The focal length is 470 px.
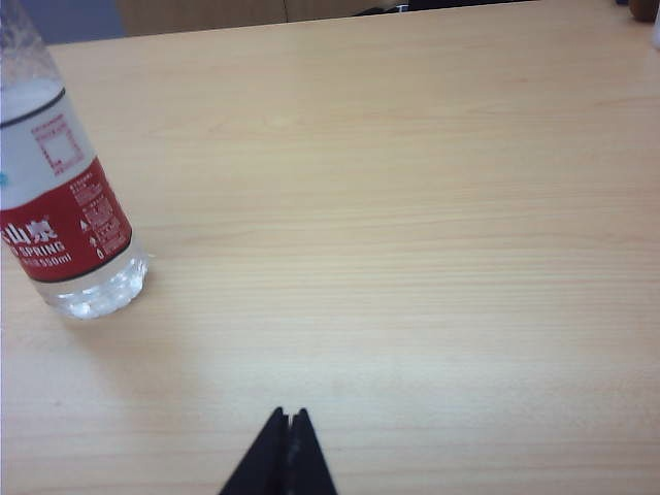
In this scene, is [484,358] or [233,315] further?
[233,315]

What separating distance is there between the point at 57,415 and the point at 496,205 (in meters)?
0.300

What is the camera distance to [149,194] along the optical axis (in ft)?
1.345

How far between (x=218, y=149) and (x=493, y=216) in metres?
0.275

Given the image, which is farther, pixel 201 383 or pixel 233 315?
pixel 233 315

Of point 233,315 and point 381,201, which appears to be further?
point 381,201

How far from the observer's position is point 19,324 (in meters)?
0.298

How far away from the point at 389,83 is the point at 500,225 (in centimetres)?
29.7

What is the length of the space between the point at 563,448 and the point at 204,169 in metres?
0.356

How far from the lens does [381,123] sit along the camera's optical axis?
1.542 ft

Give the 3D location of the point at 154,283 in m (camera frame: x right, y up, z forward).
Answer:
(-0.122, -0.025, 0.315)

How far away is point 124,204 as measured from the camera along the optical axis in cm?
40.0

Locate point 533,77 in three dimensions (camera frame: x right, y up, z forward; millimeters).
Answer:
(217, 185, 518)

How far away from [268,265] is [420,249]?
10.2cm

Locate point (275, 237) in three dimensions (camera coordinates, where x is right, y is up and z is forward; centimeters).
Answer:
(-4.4, 0.6, 33.9)

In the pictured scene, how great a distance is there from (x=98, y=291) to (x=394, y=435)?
19.1 centimetres

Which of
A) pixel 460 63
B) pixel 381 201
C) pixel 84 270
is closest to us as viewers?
pixel 84 270

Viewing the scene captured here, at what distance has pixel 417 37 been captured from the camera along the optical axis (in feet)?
2.223

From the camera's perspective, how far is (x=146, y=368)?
10.16 inches

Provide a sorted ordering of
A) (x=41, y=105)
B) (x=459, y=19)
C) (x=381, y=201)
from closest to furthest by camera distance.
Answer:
1. (x=41, y=105)
2. (x=381, y=201)
3. (x=459, y=19)

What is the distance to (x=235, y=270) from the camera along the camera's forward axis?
31.6 centimetres

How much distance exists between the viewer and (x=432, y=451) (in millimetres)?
205

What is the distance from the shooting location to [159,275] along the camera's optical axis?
321 mm
